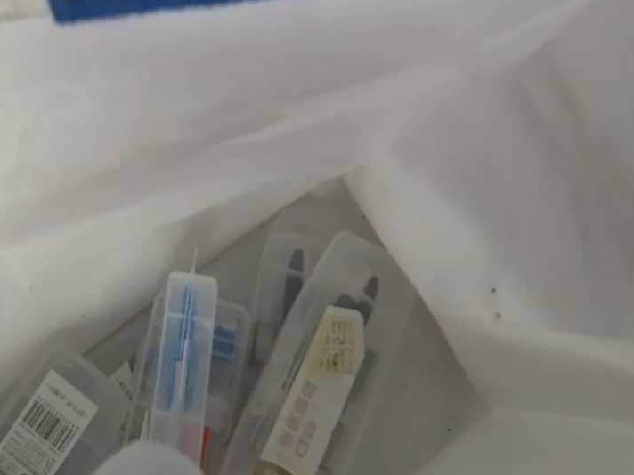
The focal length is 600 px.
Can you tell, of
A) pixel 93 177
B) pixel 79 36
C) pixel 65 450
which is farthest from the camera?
pixel 65 450

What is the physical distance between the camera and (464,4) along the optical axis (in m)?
0.104

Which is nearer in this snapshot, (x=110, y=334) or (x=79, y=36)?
(x=79, y=36)

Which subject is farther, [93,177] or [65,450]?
[65,450]

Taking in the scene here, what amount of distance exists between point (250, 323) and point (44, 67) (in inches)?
7.14

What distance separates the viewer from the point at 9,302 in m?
0.188

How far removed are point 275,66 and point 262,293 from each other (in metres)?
0.168

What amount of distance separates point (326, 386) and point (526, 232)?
0.364ft

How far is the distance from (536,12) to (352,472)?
215mm

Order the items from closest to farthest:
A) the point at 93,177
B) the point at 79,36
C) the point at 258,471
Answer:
the point at 79,36 < the point at 93,177 < the point at 258,471

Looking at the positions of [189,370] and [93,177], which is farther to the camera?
[189,370]

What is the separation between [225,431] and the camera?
244mm

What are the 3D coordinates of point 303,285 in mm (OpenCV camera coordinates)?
(-8, 20, 271)

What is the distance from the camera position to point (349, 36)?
0.344 feet

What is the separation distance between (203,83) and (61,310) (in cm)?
14.5

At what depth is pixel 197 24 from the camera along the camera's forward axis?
3.55 inches

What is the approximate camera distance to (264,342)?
25.8 centimetres

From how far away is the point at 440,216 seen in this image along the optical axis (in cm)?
21.3

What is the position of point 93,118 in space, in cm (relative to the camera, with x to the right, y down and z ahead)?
(-4.2, -2.1, 10.6)

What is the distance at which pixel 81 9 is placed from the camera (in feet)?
0.264

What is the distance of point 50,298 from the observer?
0.205 meters

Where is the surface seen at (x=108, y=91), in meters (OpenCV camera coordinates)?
(-0.036, -0.024, 0.099)

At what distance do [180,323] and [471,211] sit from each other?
113mm
